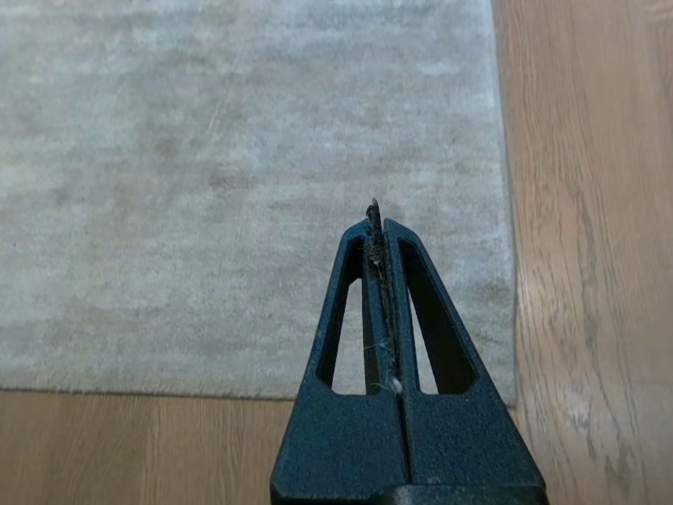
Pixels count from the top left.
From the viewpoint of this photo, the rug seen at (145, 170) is 32.1 inches away.
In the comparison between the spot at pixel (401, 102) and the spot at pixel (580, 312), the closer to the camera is the spot at pixel (580, 312).
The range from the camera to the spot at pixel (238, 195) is 31.2 inches.
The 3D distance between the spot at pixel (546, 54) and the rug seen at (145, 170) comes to 27.4 inches.
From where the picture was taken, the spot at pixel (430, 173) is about 31.1 inches away.
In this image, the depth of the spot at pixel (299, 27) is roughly 35.9 inches.
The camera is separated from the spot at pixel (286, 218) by 30.5 inches.
